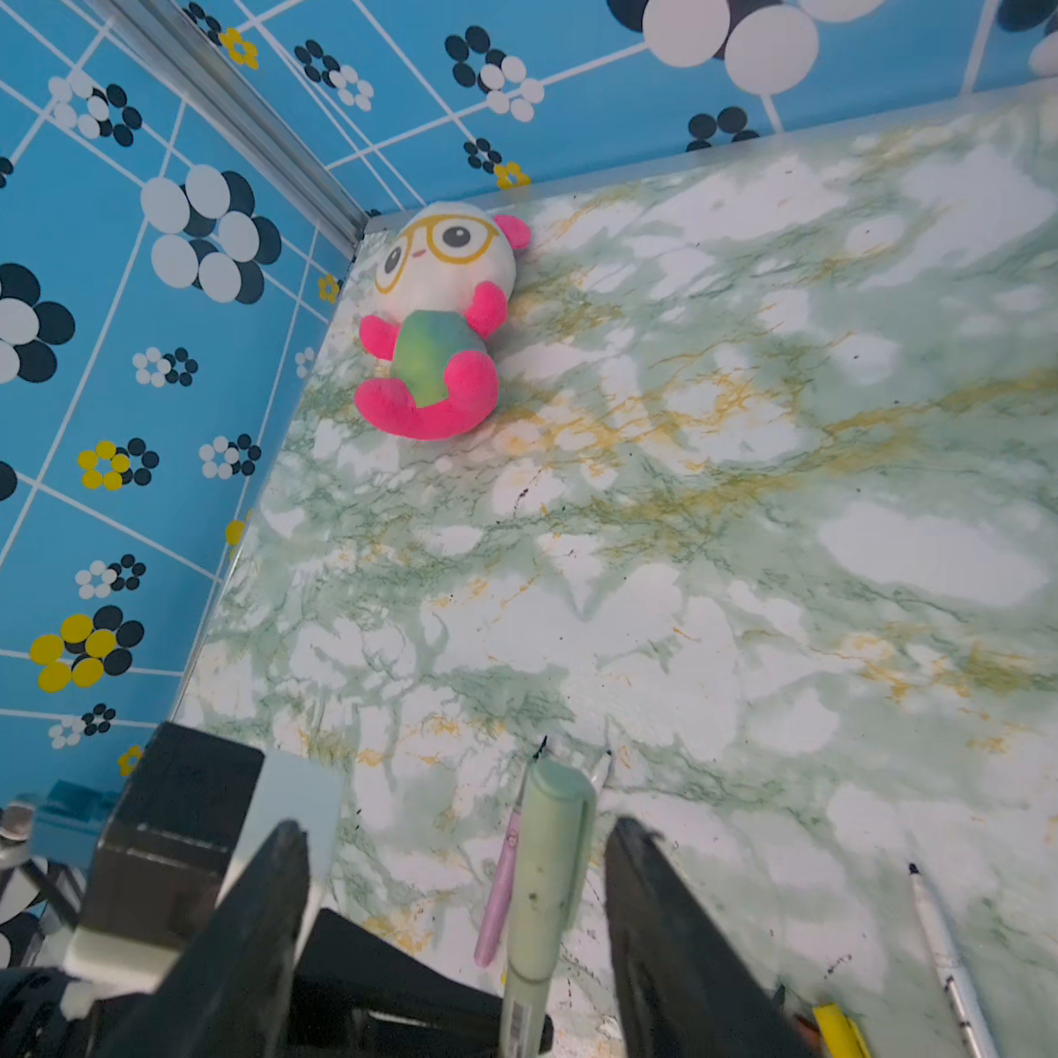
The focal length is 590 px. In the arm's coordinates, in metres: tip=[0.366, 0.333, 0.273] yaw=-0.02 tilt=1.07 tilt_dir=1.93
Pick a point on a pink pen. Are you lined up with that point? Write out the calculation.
Pink pen: pixel (489, 912)
Spot straight below the gripper: (564, 846)
Error right in the image ≈ -0.143 m
Error up in the image ≈ -0.032 m
Image right, in the arm's axes = (cos(yaw), sin(yaw)) = (cos(-0.02), sin(-0.02)) = (1.000, -0.020)
Image up, in the arm's axes = (-sin(yaw), cos(yaw)) = (0.020, 1.000)
Move = error right * image right + error up * image up = -0.143 * (1.000, -0.020) + (-0.032) * (0.020, 1.000) = (-0.144, -0.029) m
New position = tip + move = (0.366, 0.333) + (-0.144, -0.029) = (0.222, 0.304) m
Length of the move = sqrt((-0.144)^2 + (-0.029)^2) = 0.147 m
Lined up (within 0.02 m)? 0.147 >= 0.02, so no
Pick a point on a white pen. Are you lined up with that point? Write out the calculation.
White pen: pixel (948, 964)
Spot straight below the gripper: (564, 846)
Error right in the image ≈ 0.065 m
Error up in the image ≈ -0.041 m
Image right, in the arm's axes = (cos(yaw), sin(yaw)) = (cos(-0.02), sin(-0.02)) = (1.000, -0.020)
Image up, in the arm's axes = (-sin(yaw), cos(yaw)) = (0.020, 1.000)
Move = error right * image right + error up * image up = 0.065 * (1.000, -0.020) + (-0.041) * (0.020, 1.000) = (0.064, -0.042) m
New position = tip + move = (0.366, 0.333) + (0.064, -0.042) = (0.430, 0.291) m
Length of the move = sqrt(0.064^2 + (-0.042)^2) = 0.077 m
Lined up (within 0.02 m)? 0.077 >= 0.02, so no
